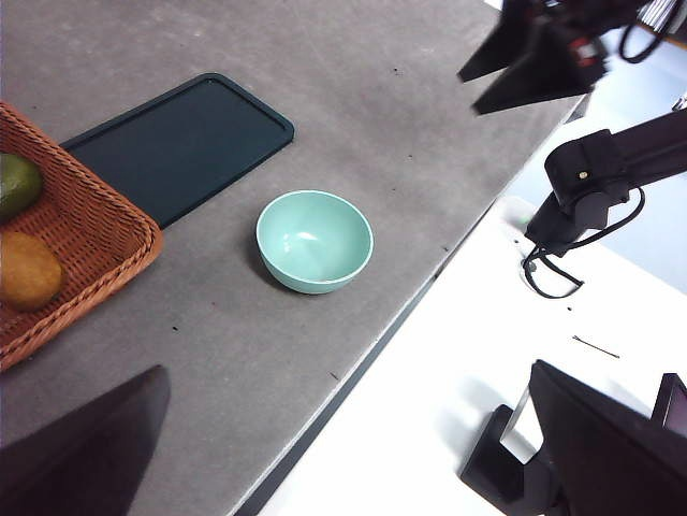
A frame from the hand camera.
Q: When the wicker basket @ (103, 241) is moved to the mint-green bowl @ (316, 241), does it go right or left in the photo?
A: right
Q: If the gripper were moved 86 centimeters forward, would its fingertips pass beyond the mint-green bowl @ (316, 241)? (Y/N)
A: Y
